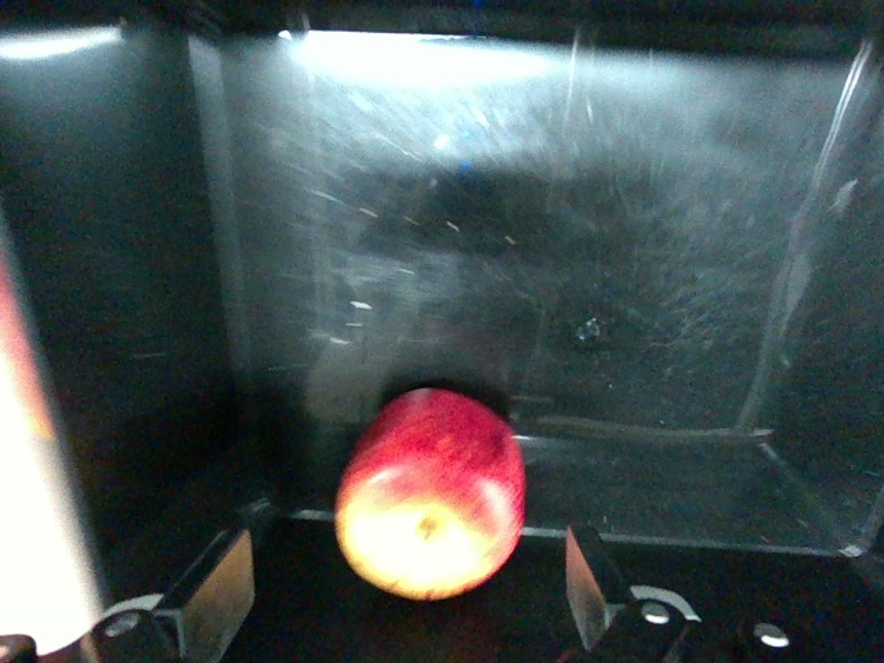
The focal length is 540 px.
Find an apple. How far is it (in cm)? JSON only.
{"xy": [431, 493], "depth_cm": 20.0}
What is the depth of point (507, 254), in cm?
20.9
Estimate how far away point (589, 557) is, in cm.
12.9
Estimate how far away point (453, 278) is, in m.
0.214
